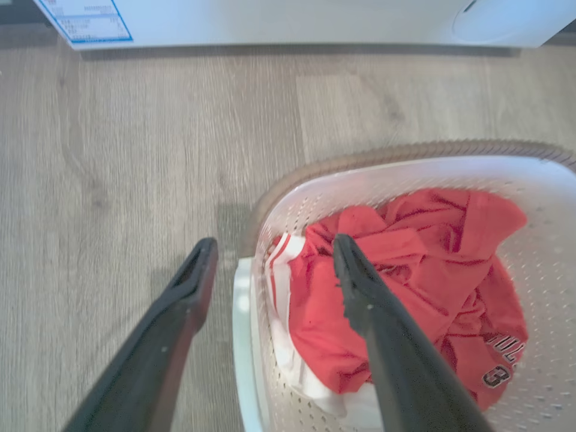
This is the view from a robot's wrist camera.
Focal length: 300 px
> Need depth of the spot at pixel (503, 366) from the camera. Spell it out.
Twenty-nine centimetres
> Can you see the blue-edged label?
Yes
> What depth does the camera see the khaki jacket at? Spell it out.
No khaki jacket in view
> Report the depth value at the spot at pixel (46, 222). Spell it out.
Thirty-two centimetres
